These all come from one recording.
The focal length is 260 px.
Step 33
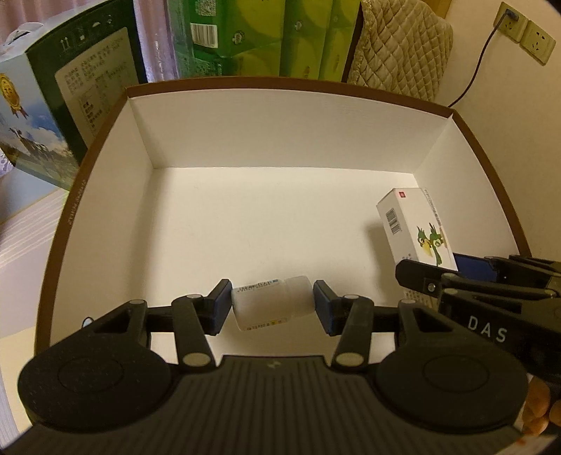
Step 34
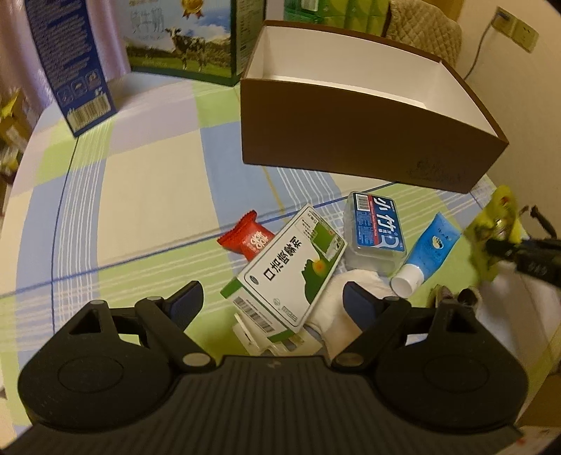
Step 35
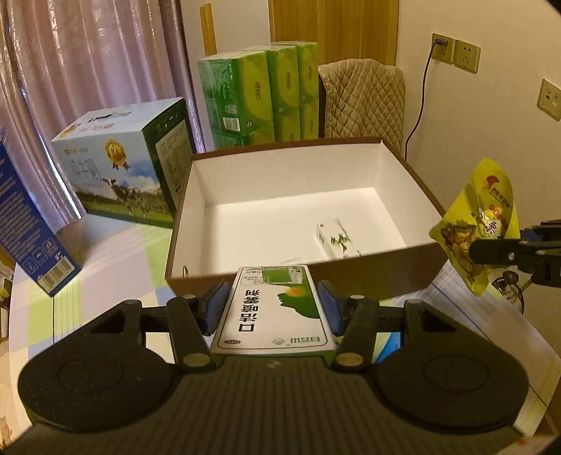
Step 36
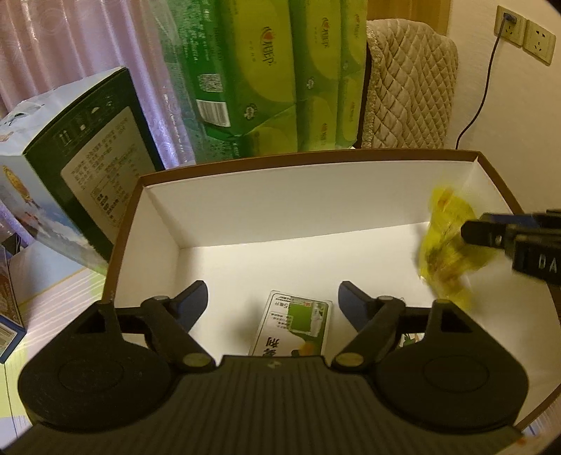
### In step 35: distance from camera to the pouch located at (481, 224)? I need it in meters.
0.149 meters

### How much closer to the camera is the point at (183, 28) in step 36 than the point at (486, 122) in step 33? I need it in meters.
0.386 meters

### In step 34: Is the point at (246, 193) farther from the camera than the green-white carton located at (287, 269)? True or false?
true

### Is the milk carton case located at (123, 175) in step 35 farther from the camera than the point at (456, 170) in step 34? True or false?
true

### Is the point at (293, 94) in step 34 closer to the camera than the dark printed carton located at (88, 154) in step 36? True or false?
false

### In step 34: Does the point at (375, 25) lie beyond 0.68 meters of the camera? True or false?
false

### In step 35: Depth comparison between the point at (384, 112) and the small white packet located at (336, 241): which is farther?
the point at (384, 112)

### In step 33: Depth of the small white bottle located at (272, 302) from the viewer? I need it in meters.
0.131 meters

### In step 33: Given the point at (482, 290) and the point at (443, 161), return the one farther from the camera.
the point at (443, 161)

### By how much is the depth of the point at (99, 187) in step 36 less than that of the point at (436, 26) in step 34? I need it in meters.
0.316 meters

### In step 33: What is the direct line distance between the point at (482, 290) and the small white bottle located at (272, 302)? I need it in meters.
0.124 meters

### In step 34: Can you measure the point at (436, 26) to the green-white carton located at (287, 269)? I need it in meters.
0.844 meters

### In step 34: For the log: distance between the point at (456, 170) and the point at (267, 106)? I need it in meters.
0.248 meters

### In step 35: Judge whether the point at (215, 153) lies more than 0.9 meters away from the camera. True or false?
false

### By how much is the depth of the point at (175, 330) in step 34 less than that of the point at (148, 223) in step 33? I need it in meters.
0.162 meters

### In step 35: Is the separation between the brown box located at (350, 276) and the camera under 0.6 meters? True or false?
true

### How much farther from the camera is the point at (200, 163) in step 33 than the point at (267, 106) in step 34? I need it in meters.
0.036 meters

